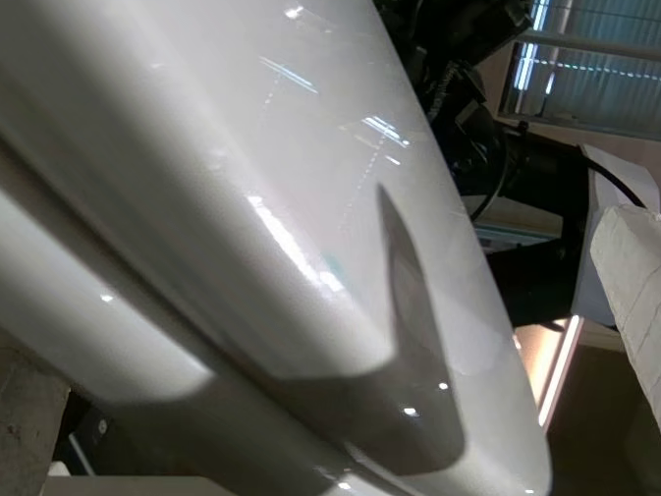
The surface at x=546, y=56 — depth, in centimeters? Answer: Depth: 137.8 centimeters.
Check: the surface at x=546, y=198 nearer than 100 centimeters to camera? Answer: yes
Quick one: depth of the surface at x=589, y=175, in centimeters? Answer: Somewhere near 48.6 centimeters.
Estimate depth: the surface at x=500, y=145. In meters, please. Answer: That's 0.467 meters.
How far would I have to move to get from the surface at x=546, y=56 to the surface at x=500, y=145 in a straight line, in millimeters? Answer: Straight line: 1021 millimeters.
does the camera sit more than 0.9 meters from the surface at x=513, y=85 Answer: yes
